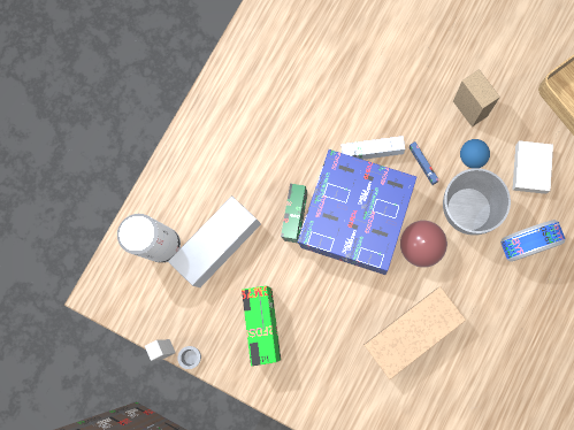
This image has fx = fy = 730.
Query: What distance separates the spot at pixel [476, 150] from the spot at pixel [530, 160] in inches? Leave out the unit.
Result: 3.3
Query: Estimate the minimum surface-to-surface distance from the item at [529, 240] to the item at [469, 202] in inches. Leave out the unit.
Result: 0.7
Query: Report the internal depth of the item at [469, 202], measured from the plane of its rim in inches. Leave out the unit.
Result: 3.0
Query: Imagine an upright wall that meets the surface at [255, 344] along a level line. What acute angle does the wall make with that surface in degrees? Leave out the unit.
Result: 90
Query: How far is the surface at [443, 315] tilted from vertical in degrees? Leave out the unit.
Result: 90
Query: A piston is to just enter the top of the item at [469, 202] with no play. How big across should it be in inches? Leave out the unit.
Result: 3.3
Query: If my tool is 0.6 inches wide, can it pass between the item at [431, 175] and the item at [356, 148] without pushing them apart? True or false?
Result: false
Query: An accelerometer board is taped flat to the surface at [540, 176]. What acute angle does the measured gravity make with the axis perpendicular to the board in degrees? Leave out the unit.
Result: 0
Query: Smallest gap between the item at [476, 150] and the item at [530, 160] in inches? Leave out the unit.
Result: 1.6
